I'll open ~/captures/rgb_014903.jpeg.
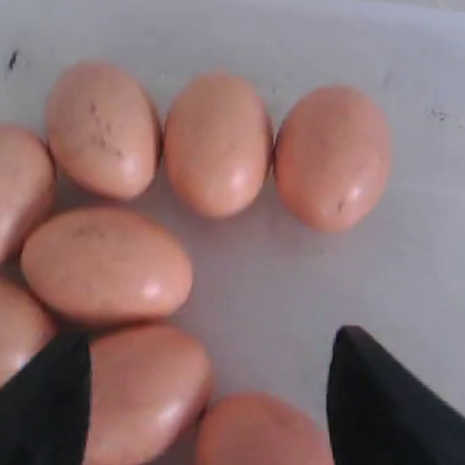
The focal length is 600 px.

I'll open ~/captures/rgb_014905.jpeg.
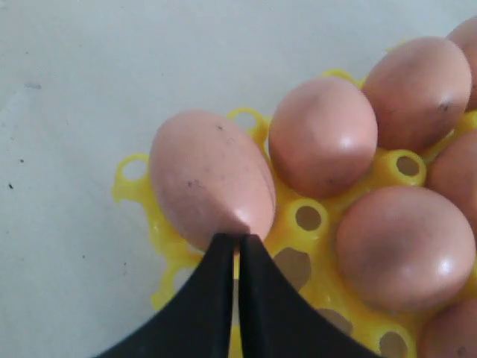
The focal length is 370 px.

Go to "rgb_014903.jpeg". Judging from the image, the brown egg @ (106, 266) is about 5.6 cm long.
